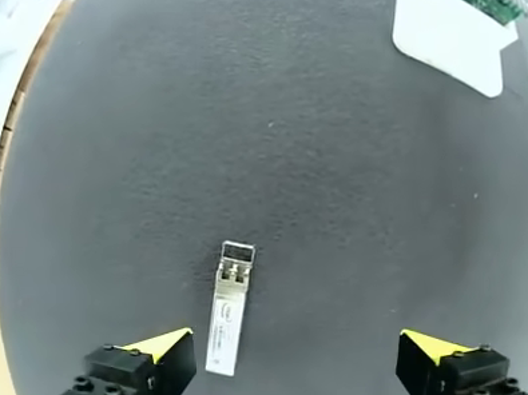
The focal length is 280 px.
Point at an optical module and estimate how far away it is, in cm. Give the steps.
Pixel: (226, 324)
Opposite edges: (211, 305), (243, 311)
Size in the image = √((243 - 211)² + (311 - 305)²) = 33 px
Real size ≈ 1.5 cm
Distance = focal length · real size / size in the image = 280 · 1.5 / 33 = 12.7 cm
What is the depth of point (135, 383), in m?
0.063
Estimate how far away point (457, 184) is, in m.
0.136
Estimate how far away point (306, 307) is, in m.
0.132
